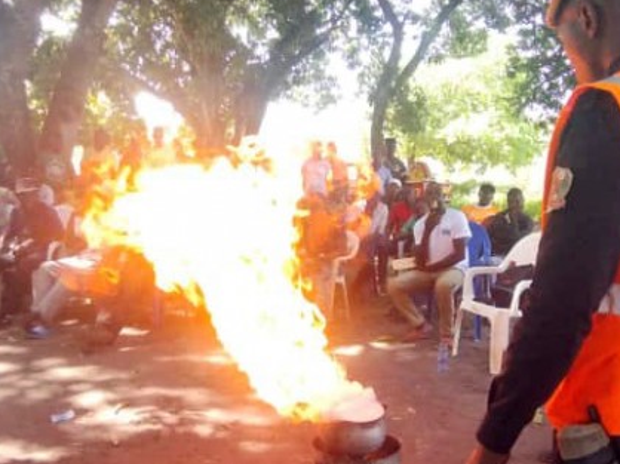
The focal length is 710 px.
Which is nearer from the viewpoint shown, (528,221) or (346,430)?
(346,430)

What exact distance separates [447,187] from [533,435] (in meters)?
5.79

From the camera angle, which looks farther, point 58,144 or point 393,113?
point 393,113

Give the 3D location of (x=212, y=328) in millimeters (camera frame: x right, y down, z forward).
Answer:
(-1306, 1298, 9508)

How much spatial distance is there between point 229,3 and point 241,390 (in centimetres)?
1069

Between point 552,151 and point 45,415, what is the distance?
5402 millimetres

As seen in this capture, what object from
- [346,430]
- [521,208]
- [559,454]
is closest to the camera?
[559,454]

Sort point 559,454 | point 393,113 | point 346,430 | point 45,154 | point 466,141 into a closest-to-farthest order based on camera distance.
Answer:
point 559,454 → point 346,430 → point 45,154 → point 393,113 → point 466,141

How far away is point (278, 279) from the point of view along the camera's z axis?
5692 mm

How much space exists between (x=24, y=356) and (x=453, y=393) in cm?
487

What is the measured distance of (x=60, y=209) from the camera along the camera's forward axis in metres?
10.3

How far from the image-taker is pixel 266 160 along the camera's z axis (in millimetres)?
8054

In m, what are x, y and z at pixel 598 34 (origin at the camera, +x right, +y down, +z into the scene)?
(0.84, -0.57, 2.11)

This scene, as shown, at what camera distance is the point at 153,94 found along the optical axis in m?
22.8

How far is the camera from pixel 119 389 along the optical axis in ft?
22.6

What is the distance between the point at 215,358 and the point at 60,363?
1723mm

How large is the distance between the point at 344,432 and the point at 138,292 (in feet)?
20.2

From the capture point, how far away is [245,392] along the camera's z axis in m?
6.81

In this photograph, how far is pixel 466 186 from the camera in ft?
105

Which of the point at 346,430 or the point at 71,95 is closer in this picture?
the point at 346,430

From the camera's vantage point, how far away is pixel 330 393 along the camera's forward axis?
4.09 m

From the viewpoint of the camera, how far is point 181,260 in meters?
6.59

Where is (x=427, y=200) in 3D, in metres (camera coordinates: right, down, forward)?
(1.54, -0.40, 9.36)
